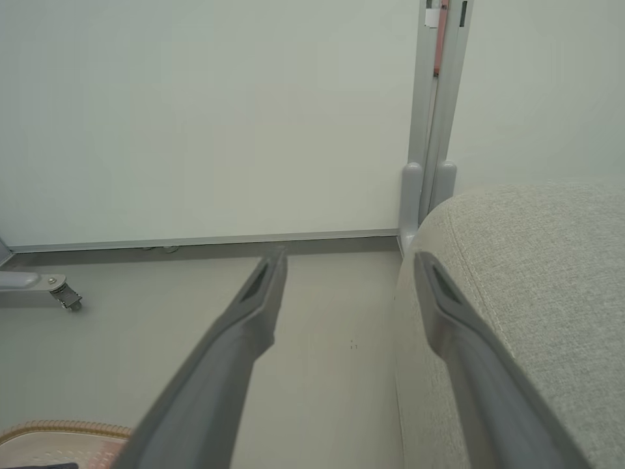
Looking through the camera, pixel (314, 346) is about 57.5 centimeters away.
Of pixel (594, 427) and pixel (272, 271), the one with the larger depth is pixel (594, 427).
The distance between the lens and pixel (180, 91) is 56.3 centimeters.
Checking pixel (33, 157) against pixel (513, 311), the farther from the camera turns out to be pixel (33, 157).
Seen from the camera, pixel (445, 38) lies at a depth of 49.3 centimeters.
